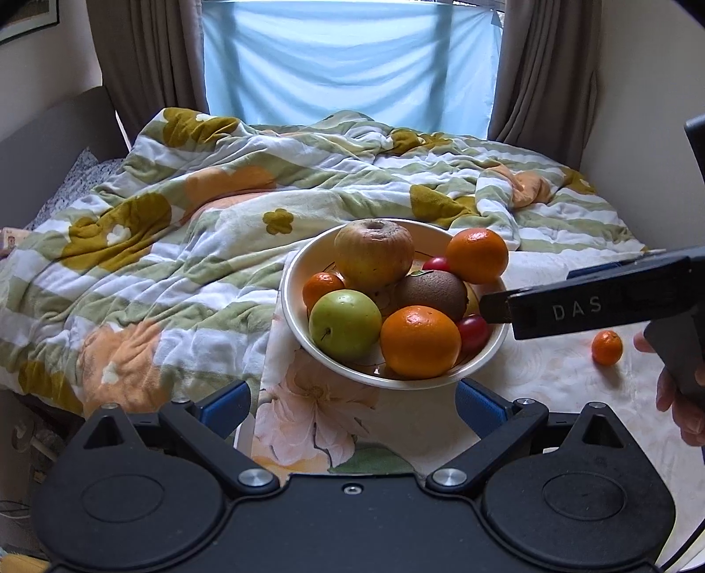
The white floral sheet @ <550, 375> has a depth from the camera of 24.9 cm.
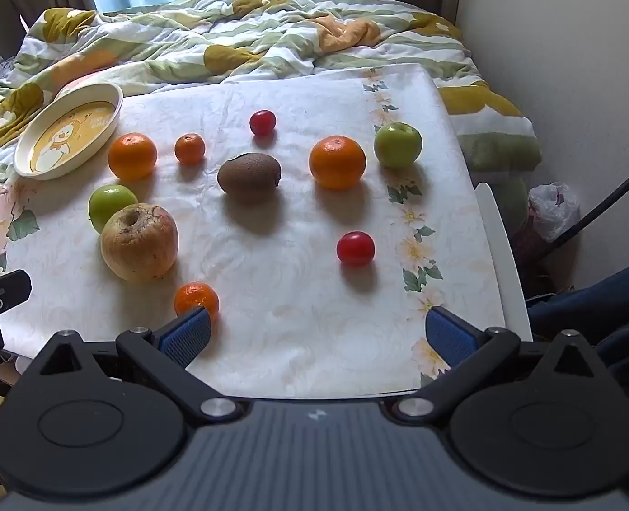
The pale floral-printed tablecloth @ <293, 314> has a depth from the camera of 27.4 cm.
